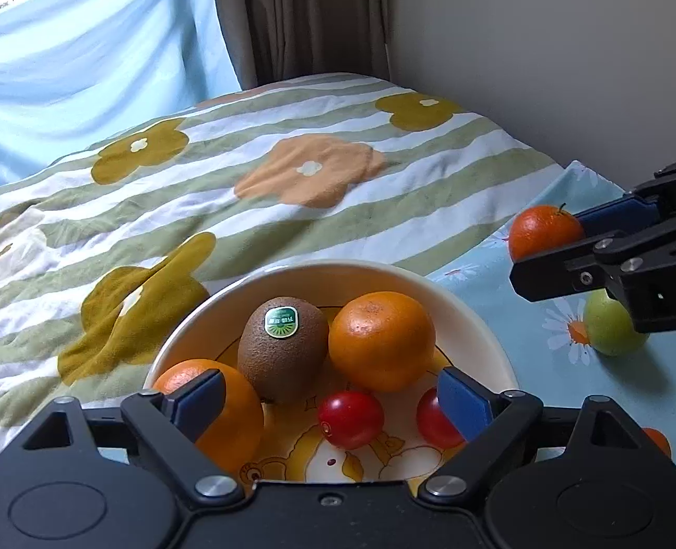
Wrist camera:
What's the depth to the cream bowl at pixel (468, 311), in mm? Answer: Depth: 217mm.
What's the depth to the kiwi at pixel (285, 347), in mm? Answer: Depth: 200mm.
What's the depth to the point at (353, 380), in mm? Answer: Depth: 195mm.
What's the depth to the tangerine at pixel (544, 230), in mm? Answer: Depth: 140mm.
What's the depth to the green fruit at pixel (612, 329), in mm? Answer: Depth: 203mm.
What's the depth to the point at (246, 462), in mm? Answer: Depth: 178mm.
